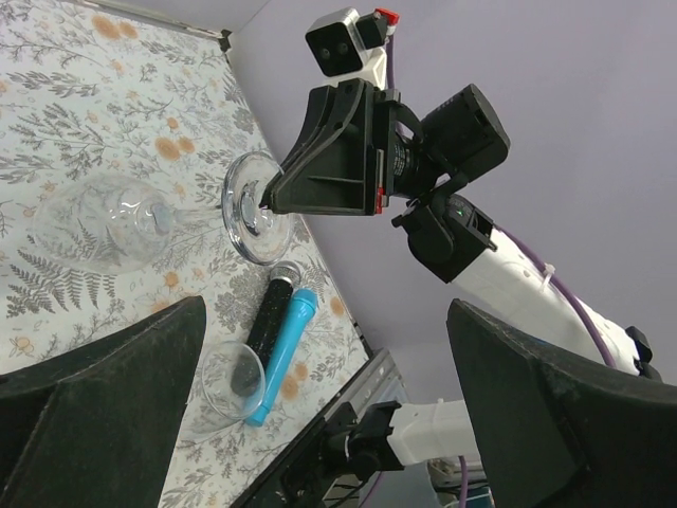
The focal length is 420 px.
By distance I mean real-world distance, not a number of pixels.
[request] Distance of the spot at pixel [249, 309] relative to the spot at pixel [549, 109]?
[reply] Measured point to point, the spot at pixel [549, 109] and the spot at pixel [249, 309] are 53.7 centimeters apart.
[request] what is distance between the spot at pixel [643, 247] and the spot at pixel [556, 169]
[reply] The Euclidean distance from the spot at pixel [643, 247] to the spot at pixel [556, 169] measures 16.3 centimeters.
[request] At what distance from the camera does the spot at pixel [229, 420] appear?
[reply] The estimated depth of the spot at pixel [229, 420] from the camera is 51.9 centimeters.
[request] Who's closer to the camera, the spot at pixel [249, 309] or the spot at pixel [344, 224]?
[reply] Of the spot at pixel [249, 309] and the spot at pixel [344, 224], nearest the camera position is the spot at pixel [249, 309].
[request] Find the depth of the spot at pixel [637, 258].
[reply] Looking through the camera, the spot at pixel [637, 258] is about 59.7 centimeters away.
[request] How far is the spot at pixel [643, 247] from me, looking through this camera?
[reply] The estimated depth of the spot at pixel [643, 247] from the camera is 58.9 centimeters.
